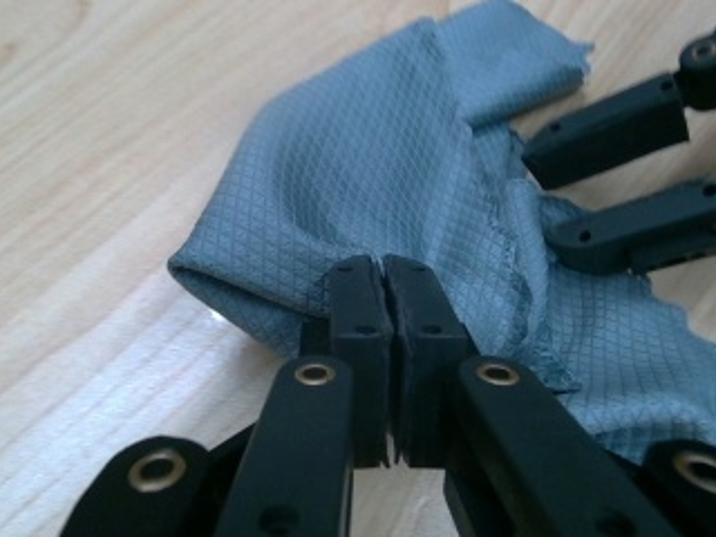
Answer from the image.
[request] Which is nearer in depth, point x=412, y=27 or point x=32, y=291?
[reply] Point x=32, y=291 is the nearer one.
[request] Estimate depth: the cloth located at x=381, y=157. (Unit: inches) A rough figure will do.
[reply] Estimated at 5 inches.
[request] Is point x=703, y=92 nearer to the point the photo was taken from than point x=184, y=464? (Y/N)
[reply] N
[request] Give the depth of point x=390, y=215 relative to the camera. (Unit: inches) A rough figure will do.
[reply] Point x=390, y=215 sits about 5 inches away.
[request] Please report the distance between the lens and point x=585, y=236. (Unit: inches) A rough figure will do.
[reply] It's about 4 inches away.
